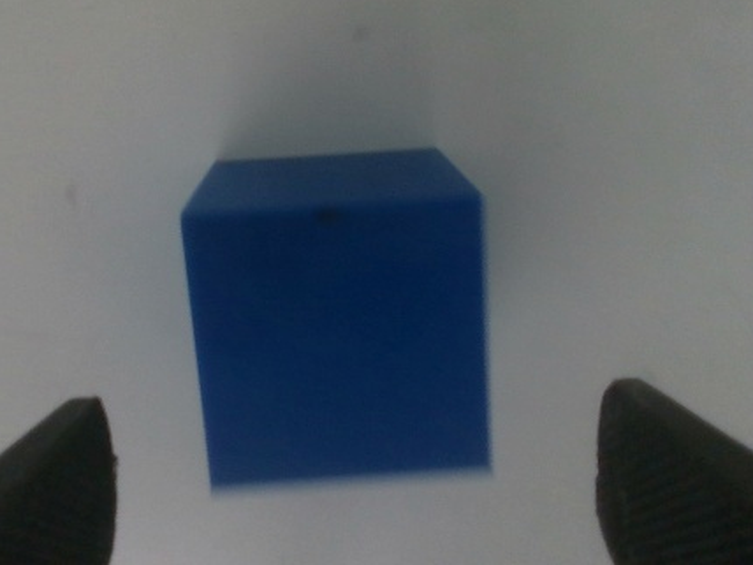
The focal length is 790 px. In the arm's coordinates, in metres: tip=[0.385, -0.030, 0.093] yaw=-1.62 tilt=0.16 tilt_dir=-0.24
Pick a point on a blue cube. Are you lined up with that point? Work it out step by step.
Blue cube: pixel (340, 314)
Where the gripper would land: (362, 393)
Gap right in the image ≈ -0.003 m
Gap up in the image ≈ 0.015 m
Image right, in the arm's axes = (cos(yaw), sin(yaw)) = (cos(-1.62), sin(-1.62)) = (-0.049, -0.999)
Image up, in the arm's axes = (-sin(yaw), cos(yaw)) = (0.999, -0.049)
Move = gap right × image right + gap up × image up = -0.003 × (-0.049, -0.999) + 0.015 × (0.999, -0.049) = (0.015, 0.002) m
New position = tip + move = (0.385, -0.030) + (0.015, 0.002) = (0.400, -0.028) m
Distance to move = √(0.015² + 0.002²) = 0.015 m
Lined up (within 0.02 m)? 0.015 < 0.02, so yes
